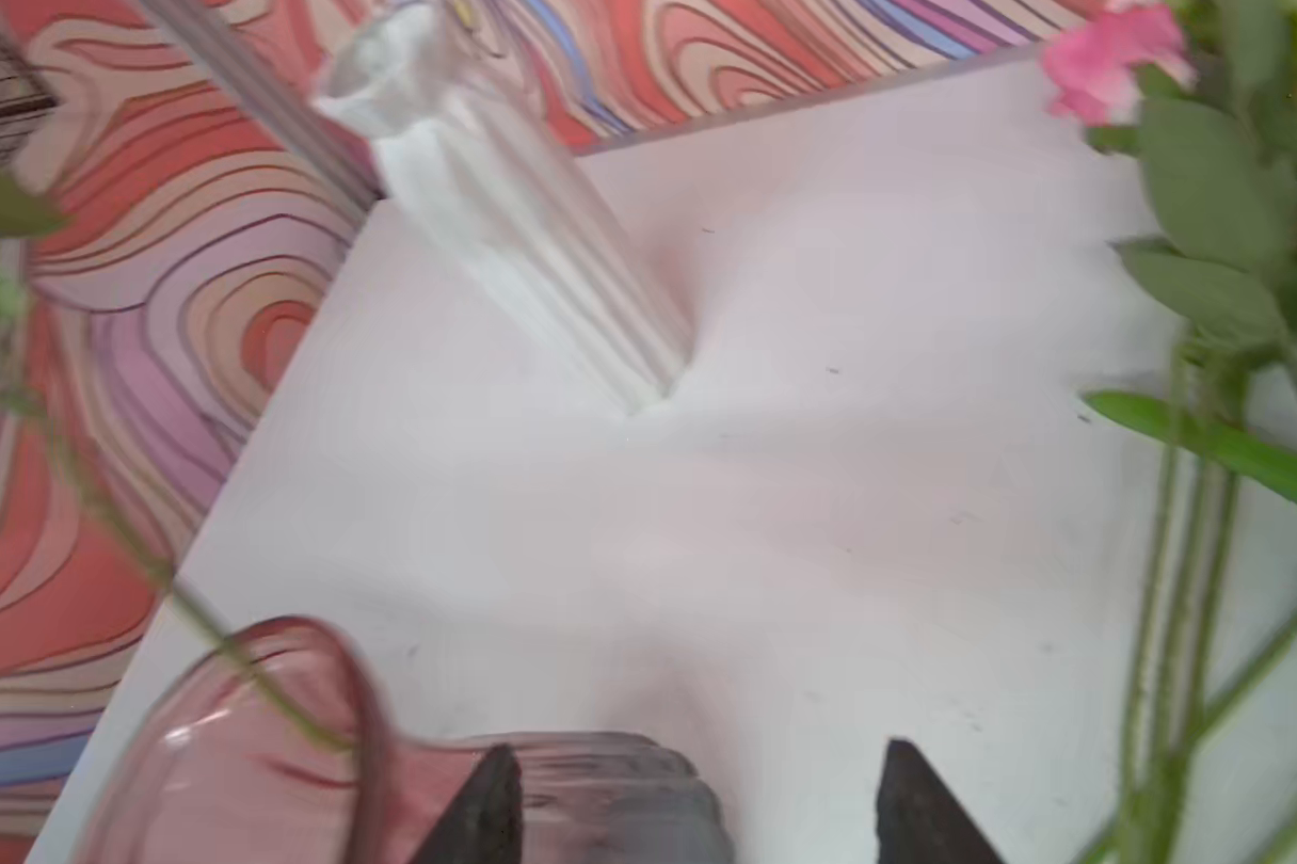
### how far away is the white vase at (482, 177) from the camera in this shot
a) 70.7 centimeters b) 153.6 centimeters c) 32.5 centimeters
c

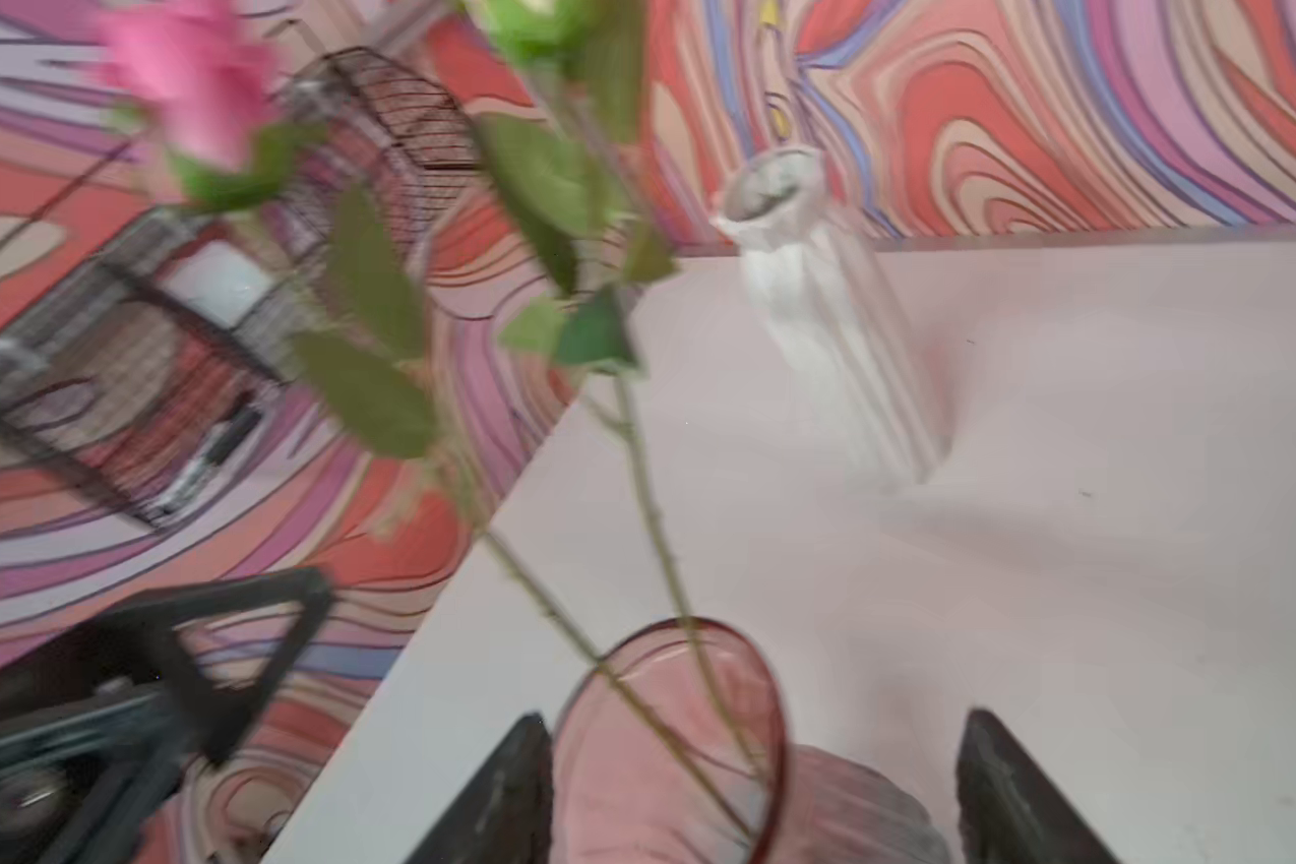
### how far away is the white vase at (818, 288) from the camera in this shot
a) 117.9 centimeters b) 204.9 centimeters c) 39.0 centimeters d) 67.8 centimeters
c

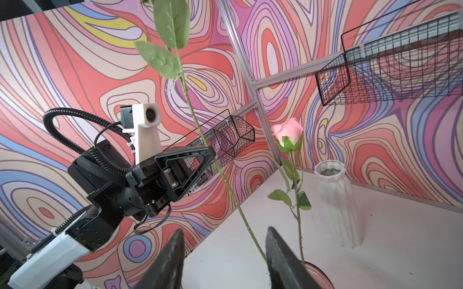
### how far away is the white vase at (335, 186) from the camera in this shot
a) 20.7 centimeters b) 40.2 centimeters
b

